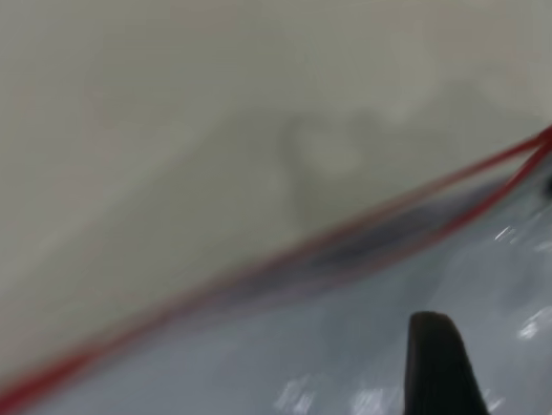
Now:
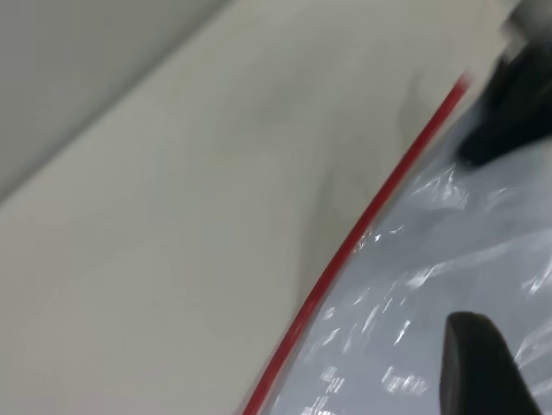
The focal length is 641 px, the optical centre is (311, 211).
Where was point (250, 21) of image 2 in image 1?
out of view
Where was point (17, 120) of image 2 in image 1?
out of view
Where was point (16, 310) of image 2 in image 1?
out of view
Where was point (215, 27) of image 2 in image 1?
out of view
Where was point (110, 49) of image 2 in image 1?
out of view
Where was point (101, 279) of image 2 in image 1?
out of view
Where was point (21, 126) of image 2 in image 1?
out of view
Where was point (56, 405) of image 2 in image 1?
out of view
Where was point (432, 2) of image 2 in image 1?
out of view
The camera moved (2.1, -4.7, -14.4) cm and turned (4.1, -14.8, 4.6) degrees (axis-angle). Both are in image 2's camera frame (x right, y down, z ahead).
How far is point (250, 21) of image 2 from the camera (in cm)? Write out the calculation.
In image 1: out of view, so can't triangulate
Depth by eye ~ 60.4 cm
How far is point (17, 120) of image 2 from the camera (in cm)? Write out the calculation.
In image 1: out of view, so can't triangulate
Depth by eye ~ 49.5 cm
